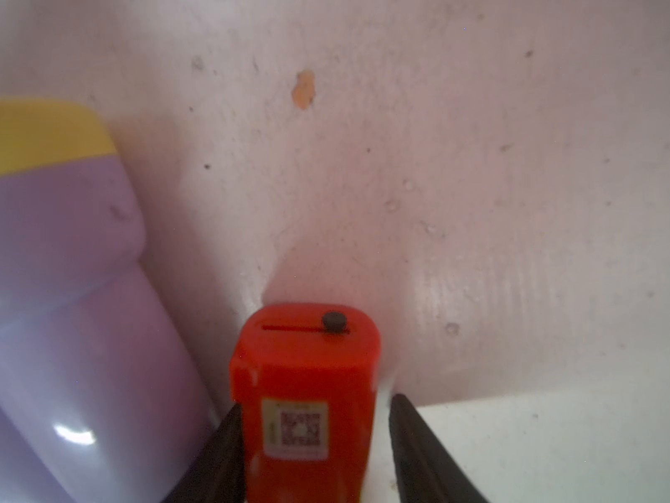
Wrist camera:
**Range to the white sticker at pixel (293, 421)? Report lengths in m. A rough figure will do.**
About 0.07 metres.

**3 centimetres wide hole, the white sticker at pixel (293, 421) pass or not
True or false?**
True

